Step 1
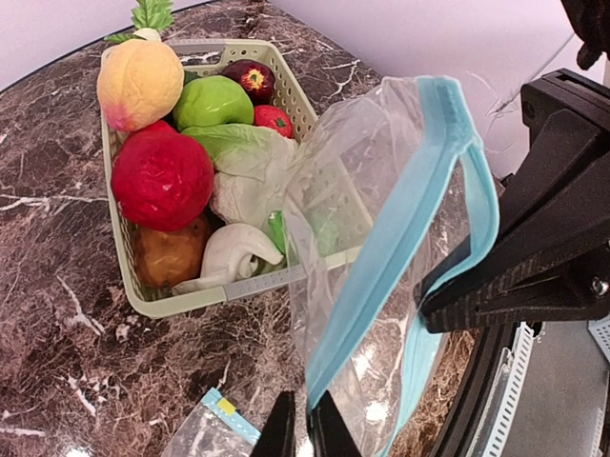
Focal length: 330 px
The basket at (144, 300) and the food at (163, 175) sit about 3 inches from each other.
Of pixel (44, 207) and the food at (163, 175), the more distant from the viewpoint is pixel (44, 207).
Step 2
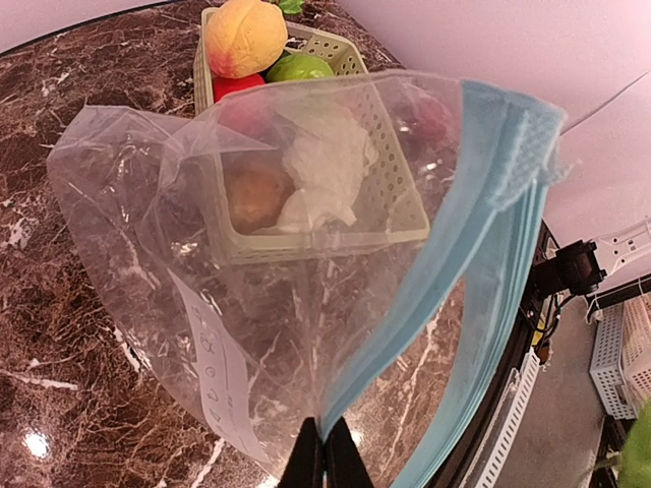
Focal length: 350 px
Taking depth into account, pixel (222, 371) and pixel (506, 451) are 16 inches apart.
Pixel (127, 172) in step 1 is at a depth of 7 inches.
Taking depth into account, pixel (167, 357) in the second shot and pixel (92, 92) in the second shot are 12 inches apart.
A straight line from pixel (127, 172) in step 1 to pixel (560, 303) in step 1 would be 9 inches long.
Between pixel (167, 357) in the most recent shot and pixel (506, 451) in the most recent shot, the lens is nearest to pixel (167, 357) in the most recent shot.
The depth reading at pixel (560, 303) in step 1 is 3 inches.
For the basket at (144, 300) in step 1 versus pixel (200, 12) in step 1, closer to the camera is the basket at (144, 300) in step 1.
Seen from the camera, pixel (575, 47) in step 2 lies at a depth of 18 inches.
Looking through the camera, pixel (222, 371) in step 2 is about 10 inches away.
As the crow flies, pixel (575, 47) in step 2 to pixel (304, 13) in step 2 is 21 inches.
